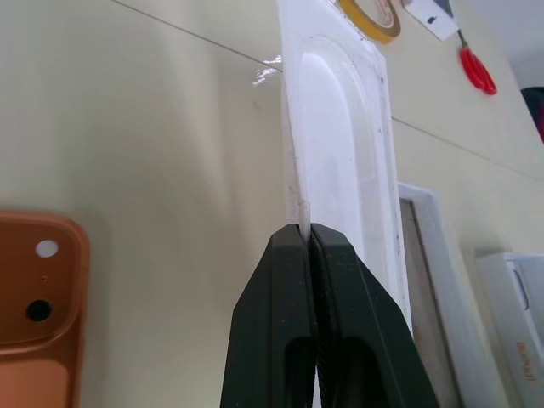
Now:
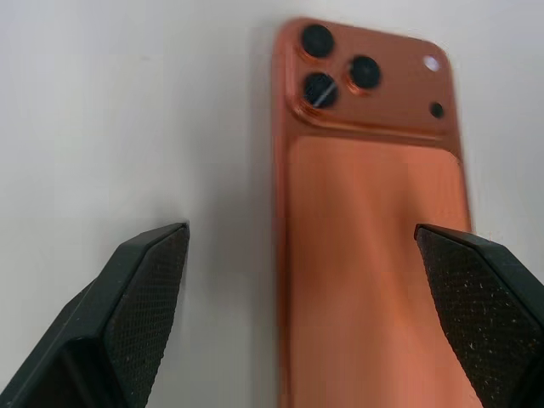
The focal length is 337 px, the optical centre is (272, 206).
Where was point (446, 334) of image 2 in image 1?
on the gripper
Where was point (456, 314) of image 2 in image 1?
on the gripper
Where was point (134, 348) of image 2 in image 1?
on the gripper
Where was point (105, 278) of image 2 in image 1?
on the gripper
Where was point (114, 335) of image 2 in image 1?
on the gripper
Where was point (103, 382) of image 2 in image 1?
on the gripper
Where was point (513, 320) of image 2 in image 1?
on the gripper
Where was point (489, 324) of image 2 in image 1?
on the gripper
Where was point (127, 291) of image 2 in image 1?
on the gripper
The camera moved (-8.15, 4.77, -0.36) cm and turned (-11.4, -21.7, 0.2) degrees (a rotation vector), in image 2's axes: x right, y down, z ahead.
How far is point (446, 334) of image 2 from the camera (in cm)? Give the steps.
Same point in image 1: it moves with the camera, so can't triangulate
Depth by eye ≈ 8.5 cm
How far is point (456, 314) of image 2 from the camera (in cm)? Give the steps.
Same point in image 1: it moves with the camera, so can't triangulate
Depth by eye ≈ 8.1 cm
